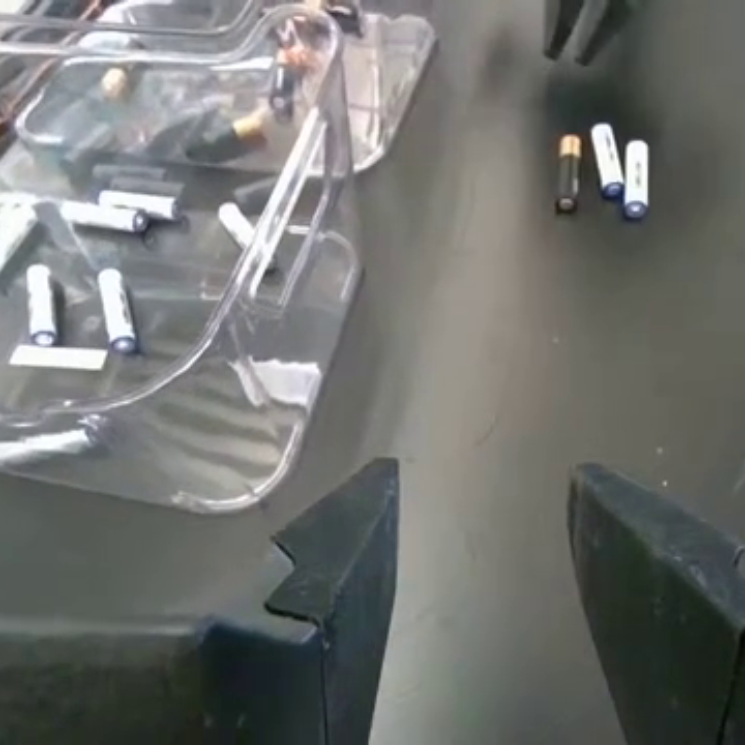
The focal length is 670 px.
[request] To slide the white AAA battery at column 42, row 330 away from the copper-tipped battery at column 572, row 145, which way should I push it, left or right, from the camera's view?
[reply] left
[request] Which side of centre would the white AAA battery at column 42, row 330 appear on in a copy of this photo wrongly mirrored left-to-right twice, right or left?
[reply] left
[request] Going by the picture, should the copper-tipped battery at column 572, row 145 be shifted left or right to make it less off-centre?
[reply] left
